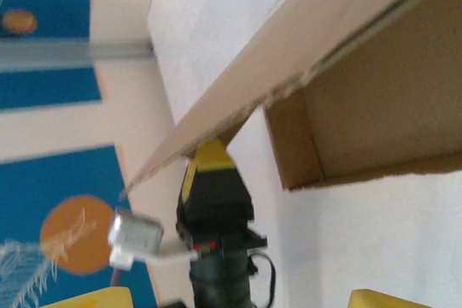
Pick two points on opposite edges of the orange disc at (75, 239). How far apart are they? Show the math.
Physical span ≈ 16.0 cm
Opposite edges: (72, 273), (79, 196)
Apparent span = sqrt((79 - 72)^2 + (273 - 196)^2) = 77 px
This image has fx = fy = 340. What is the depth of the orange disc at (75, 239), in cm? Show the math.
Distance from the camera = focal length * physical span / apparent span = 340 * 16.0 / 77 = 70.6 cm
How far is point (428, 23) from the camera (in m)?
0.236
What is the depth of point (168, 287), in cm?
74.6
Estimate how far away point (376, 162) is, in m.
0.298
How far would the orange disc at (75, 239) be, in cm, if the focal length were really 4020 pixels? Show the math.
Distance from the camera = focal length * physical span / apparent span = 4020 * 16.0 / 77 = 835.3 cm
